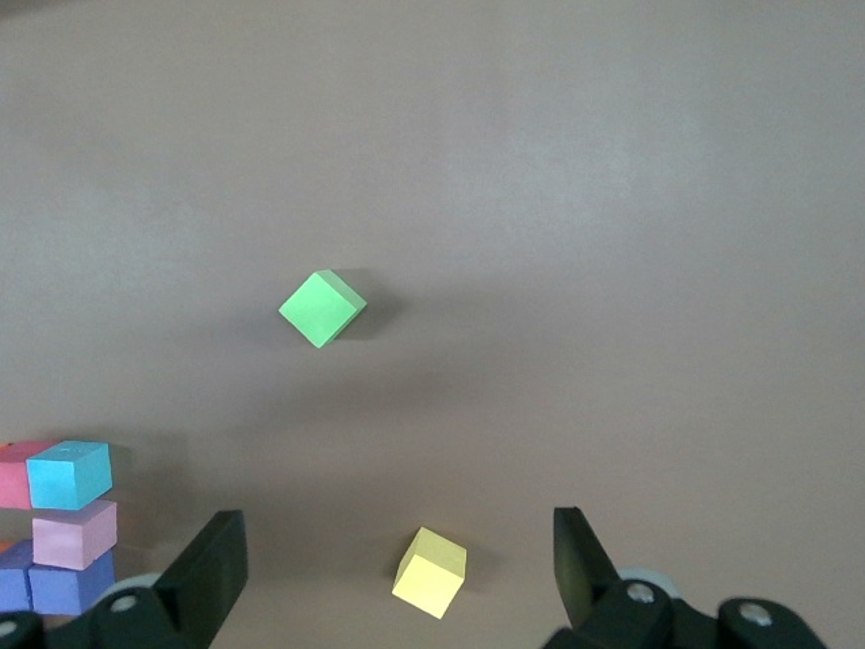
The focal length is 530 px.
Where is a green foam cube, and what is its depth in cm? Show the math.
Location: (322, 308)
Edges: (300, 285), (345, 328)
Size in the image = √((345 − 300)² + (328 − 285)²) = 62 px
Actual size ≈ 6.4 cm
Depth = focal length × actual size / size in the image = 530 × 6.4 / 62 = 54.7 cm
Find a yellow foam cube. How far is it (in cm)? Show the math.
Location: (430, 573)
Edges: (414, 605), (447, 540)
Size in the image = √((447 − 414)² + (605 − 540)²) = 73 px
Actual size ≈ 8.0 cm
Depth = focal length × actual size / size in the image = 530 × 8.0 / 73 = 58.1 cm
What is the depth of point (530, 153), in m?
0.559
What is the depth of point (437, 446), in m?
0.623
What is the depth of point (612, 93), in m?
0.541
